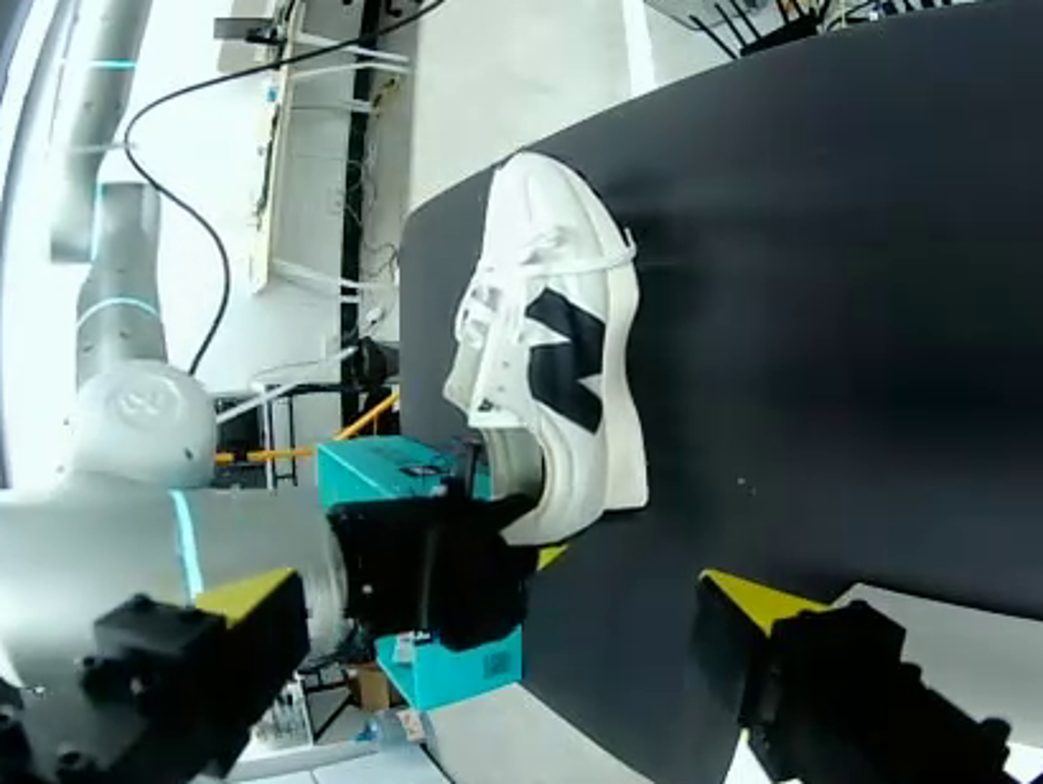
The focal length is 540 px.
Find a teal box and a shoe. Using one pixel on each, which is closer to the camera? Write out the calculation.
Teal box: at (393, 467), depth ≈ 71.9 cm
Shoe: at (550, 301), depth ≈ 35.3 cm
Depths: 35.3 < 71.9
Closer to the camera: shoe
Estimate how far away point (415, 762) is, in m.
2.86
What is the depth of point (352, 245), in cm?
339.9
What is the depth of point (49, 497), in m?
0.18
